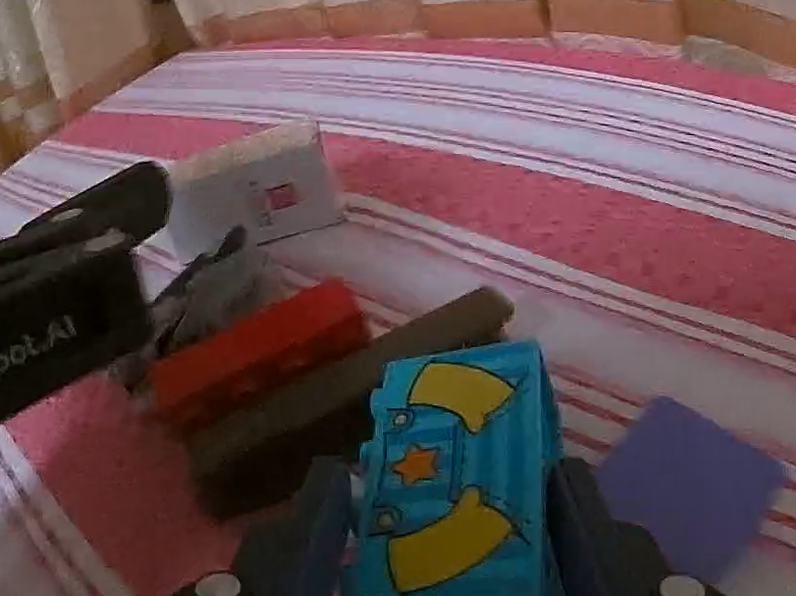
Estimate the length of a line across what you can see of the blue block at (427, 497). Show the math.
Actual size ≈ 3.5 cm
Edge pixels: (357, 501), (547, 492)
Size in the image = √((547 − 357)² + (501 − 492)²) = 190 px
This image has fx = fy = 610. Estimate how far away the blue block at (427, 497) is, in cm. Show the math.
Distance from the camera = focal length × actual size ÷ size in the image = 610 × 3.5 ÷ 190 = 11.2 cm
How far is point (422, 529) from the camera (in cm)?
10.4
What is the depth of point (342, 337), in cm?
16.3
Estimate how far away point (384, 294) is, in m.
0.214
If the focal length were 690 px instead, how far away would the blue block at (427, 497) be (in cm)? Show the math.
Distance from the camera = focal length × actual size ÷ size in the image = 690 × 3.5 ÷ 190 = 12.7 cm
